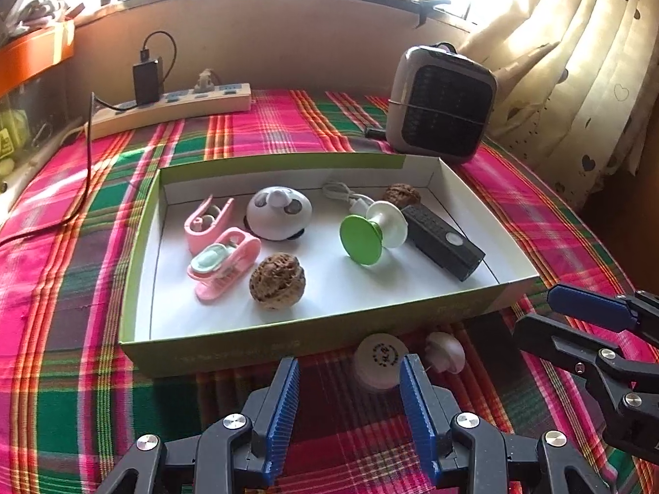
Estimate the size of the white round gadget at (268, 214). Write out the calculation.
Physical size ≈ 4.6 cm
Endpoints: (244, 214), (312, 214)
Size in the image = 312 - 244 = 68 px
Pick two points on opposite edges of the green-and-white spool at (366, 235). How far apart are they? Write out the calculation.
Physical size ≈ 4.4 cm
Endpoints: (345, 250), (401, 212)
Size in the image = √((401 - 345)² + (250 - 212)²) = 68 px
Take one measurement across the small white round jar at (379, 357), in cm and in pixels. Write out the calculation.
Physical size ≈ 3.0 cm
Endpoints: (369, 392), (387, 333)
Size in the image = √((387 - 369)² + (392 - 333)²) = 62 px
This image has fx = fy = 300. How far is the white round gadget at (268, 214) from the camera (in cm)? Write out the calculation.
Depth = focal length · physical size / size in the image = 300 · 4.6 / 68 = 20.3 cm
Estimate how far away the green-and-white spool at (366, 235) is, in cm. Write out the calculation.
Depth = focal length · physical size / size in the image = 300 · 4.4 / 68 = 19.4 cm
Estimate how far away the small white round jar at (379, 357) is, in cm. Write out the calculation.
Depth = focal length · physical size / size in the image = 300 · 3.0 / 62 = 14.5 cm
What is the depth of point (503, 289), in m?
0.17
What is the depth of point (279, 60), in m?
0.42
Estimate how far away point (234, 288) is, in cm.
16.6
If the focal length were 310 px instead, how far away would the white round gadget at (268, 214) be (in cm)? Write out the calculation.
Depth = focal length · physical size / size in the image = 310 · 4.6 / 68 = 21.0 cm
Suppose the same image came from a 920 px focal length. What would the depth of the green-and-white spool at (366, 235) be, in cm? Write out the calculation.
Depth = focal length · physical size / size in the image = 920 · 4.4 / 68 = 59.5 cm
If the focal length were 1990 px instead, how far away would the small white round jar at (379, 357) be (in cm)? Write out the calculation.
Depth = focal length · physical size / size in the image = 1990 · 3.0 / 62 = 96.3 cm
